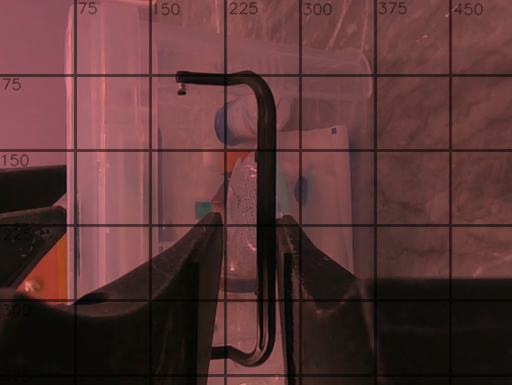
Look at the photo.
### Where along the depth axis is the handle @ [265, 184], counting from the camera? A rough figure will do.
14 centimeters

